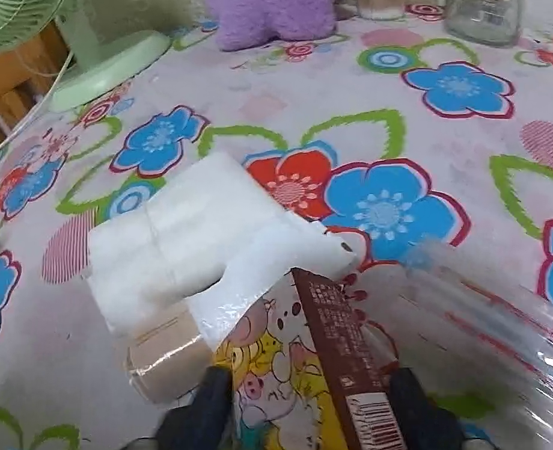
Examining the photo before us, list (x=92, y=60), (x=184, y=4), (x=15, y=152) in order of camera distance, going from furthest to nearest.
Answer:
(x=184, y=4)
(x=92, y=60)
(x=15, y=152)

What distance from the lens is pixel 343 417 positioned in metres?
0.07

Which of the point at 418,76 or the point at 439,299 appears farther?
the point at 418,76

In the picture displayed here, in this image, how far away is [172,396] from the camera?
0.396ft

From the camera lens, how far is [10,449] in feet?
0.41

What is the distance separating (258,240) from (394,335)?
0.06 m

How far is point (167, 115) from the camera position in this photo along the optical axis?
27.9 cm

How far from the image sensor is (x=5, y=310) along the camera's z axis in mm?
186

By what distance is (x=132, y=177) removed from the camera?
0.766 feet

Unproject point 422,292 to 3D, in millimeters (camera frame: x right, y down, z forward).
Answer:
(57, 26, 135)

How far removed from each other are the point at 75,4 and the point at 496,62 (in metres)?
0.44

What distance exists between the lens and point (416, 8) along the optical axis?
364 mm

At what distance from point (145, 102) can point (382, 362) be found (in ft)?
0.97

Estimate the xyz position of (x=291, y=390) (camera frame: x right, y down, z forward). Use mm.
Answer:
(3, 40, 83)

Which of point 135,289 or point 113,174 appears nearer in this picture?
point 135,289

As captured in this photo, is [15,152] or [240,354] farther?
[15,152]

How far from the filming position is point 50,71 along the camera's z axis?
19.33 inches

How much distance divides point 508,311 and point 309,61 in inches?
9.82

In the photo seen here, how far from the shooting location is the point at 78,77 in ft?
1.25

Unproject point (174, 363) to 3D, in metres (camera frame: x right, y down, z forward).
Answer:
(-0.036, 0.046, 0.117)

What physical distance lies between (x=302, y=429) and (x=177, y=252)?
0.293 ft

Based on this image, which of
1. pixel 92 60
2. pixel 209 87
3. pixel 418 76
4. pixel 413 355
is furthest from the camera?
pixel 92 60

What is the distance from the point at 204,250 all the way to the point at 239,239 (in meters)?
0.01
